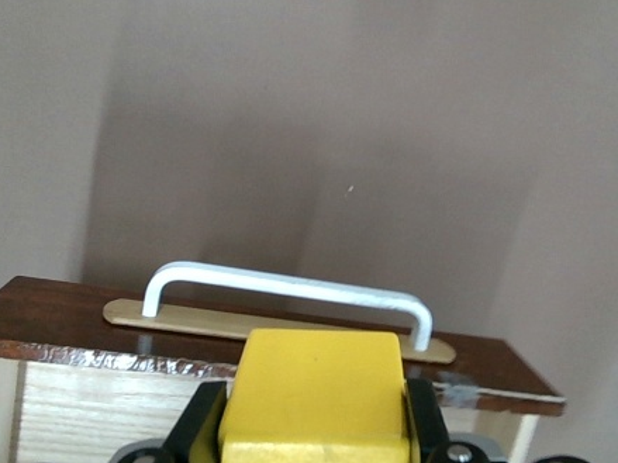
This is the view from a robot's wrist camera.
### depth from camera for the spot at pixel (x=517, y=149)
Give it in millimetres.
446 millimetres

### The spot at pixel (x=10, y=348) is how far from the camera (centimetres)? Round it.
26 centimetres

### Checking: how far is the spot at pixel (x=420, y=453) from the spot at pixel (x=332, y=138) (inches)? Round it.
13 inches

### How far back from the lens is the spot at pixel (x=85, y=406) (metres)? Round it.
0.35 metres

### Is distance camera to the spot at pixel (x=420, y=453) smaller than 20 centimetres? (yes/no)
yes

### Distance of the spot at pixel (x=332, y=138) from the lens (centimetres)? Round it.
43 centimetres

